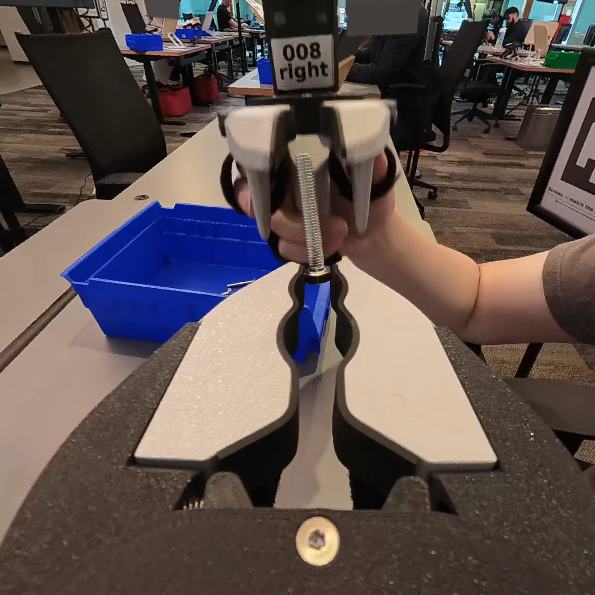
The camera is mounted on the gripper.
<question>Is the spot at pixel (502, 418) nearer than 5 centimeters to the camera or not? Answer yes or no.</question>
<answer>No</answer>
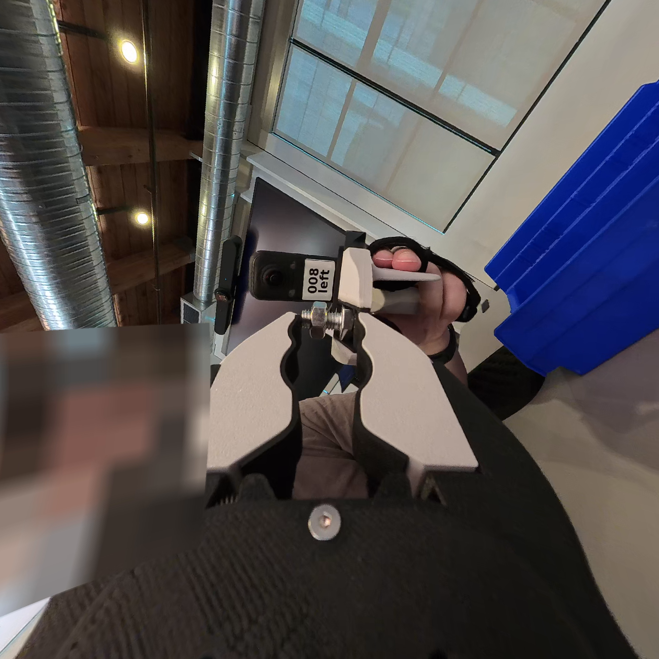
<question>Is the spot at pixel (221, 491) nearer than 10 centimeters to the camera or not? Answer yes or no.</question>
<answer>Yes</answer>
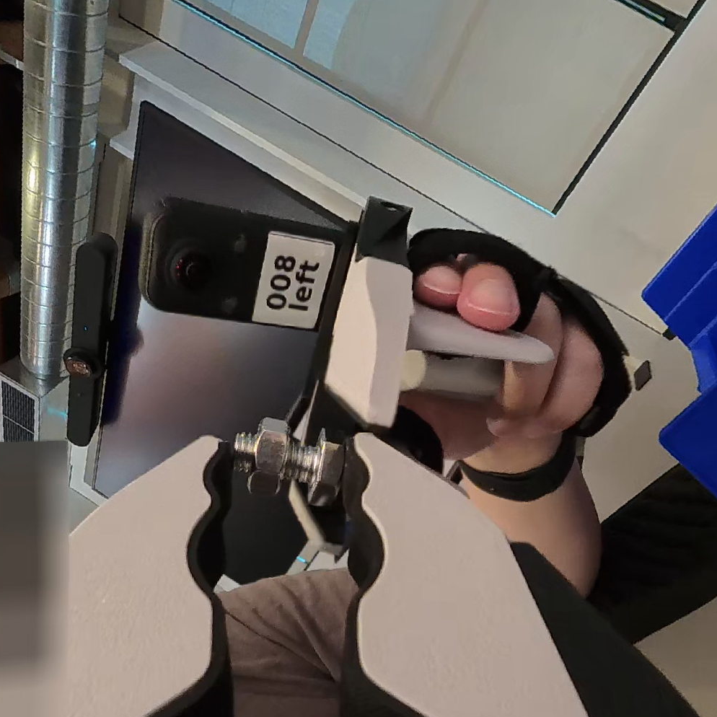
<question>Is the spot at pixel (614, 12) nearer than 100 centimeters to the camera or not? Answer yes or no.</question>
<answer>No</answer>
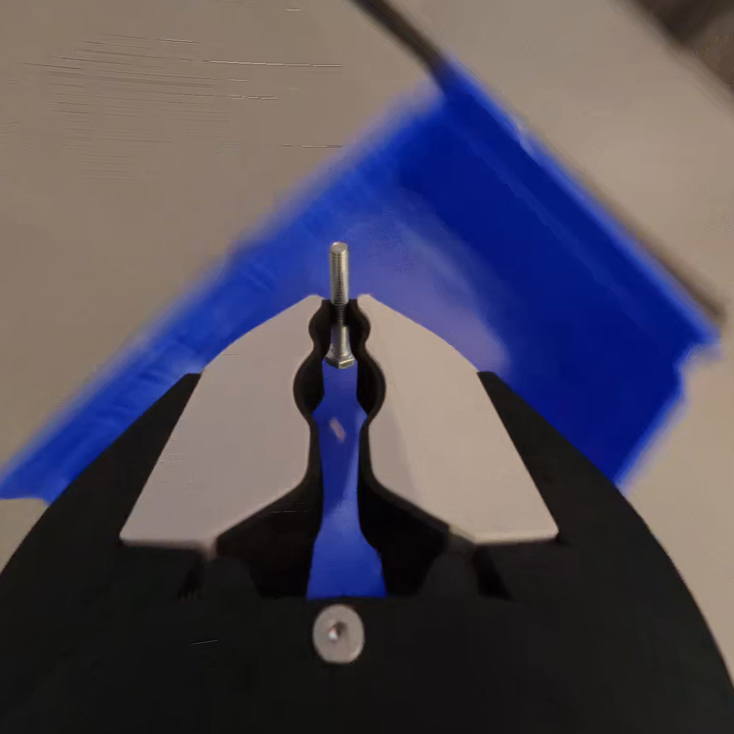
<question>Is the spot at pixel (26, 151) nearer than 40 centimeters to the camera or not? Answer yes or no.</question>
<answer>Yes</answer>
